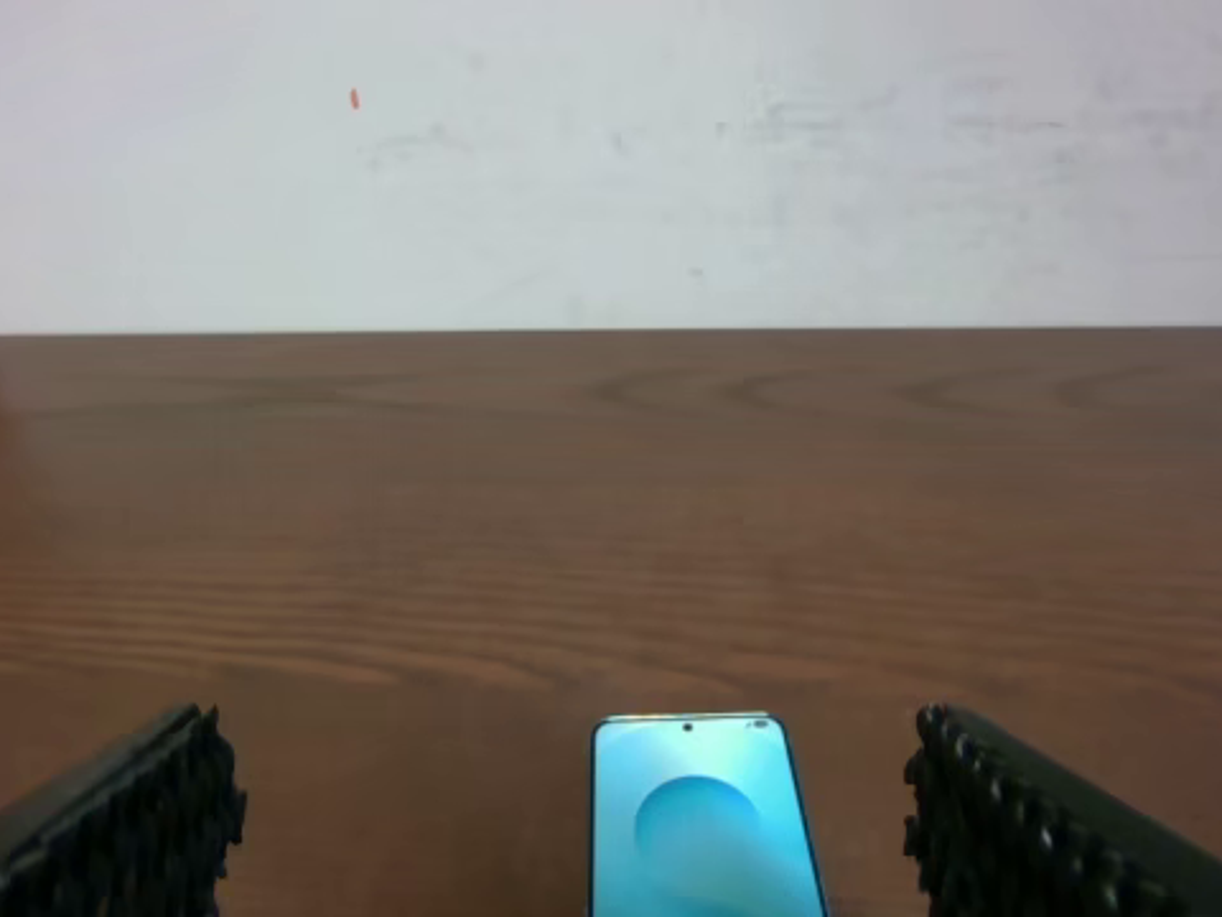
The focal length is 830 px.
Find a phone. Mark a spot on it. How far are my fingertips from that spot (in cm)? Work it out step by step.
Where the fingertips would meet: pixel (578, 752), depth ≈ 9.5 cm
Phone: pixel (701, 841), depth ≈ 25.6 cm
Forward = object depth − fingertip depth = 25.6 − 9.5 = 16.1 cm
Right of the fingertips ≈ 3.6 cm
Down from the fingertips ≈ 8.5 cm
Straight-line distance = √(forward² + right² + down²) = √(16.1² + 3.6² + 8.5²) = 18.6 cm
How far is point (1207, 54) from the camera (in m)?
0.507
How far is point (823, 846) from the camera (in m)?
0.263
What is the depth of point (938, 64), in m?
0.514
